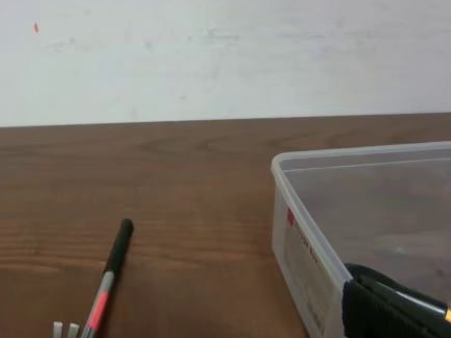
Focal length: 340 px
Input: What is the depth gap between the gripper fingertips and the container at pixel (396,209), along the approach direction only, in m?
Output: I'd say 0.237 m.
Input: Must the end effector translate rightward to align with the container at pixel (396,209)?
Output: Yep
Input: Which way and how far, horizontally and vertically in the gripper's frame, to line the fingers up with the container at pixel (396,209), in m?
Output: It's 0.235 m to the right and 0.119 m down in the gripper's frame.
